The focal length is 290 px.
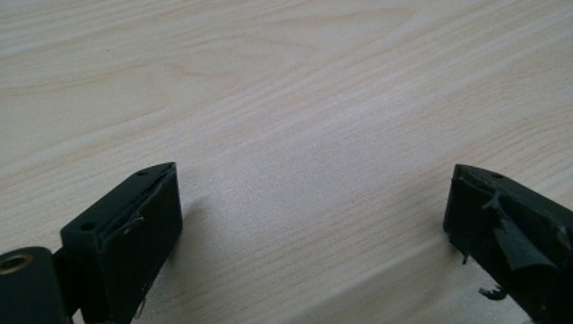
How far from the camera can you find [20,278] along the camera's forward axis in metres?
0.052

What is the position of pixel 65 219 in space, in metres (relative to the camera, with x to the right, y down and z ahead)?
(-0.077, 0.020, 0.101)

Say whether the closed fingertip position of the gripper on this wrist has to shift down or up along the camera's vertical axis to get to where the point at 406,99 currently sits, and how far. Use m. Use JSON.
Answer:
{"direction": "up", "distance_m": 0.034}

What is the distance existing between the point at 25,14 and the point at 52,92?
0.059m

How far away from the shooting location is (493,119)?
0.388 ft

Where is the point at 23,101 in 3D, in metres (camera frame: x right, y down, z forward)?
(-0.112, -0.026, 0.124)

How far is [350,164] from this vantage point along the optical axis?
11.0cm

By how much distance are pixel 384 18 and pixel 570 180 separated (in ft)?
0.340

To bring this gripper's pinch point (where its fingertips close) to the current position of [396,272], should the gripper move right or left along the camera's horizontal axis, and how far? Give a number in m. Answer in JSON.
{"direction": "right", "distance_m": 0.025}

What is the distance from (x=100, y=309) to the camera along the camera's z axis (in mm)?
59

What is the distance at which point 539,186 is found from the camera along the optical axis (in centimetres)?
10.5

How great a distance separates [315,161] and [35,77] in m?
0.130

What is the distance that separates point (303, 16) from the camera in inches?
5.77

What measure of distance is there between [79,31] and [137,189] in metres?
0.119

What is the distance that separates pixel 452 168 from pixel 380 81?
4.7 cm

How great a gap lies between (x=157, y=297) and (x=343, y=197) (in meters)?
0.068

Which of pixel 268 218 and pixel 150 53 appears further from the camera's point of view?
pixel 150 53

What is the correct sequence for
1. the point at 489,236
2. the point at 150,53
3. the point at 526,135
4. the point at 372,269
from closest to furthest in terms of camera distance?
the point at 489,236
the point at 372,269
the point at 526,135
the point at 150,53

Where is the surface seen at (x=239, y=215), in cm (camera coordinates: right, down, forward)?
(-1.6, 1.8, 10.1)

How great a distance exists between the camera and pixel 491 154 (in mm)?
111

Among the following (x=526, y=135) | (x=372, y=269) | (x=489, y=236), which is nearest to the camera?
(x=489, y=236)

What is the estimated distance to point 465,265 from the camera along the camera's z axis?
0.306 feet

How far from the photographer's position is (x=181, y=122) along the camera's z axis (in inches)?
4.67

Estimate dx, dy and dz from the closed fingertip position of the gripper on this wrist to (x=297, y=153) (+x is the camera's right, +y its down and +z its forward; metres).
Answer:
(-0.005, -0.011, -0.002)

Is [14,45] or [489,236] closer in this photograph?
[489,236]

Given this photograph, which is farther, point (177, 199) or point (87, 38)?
point (87, 38)

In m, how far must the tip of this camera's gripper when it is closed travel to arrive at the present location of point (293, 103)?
0.034
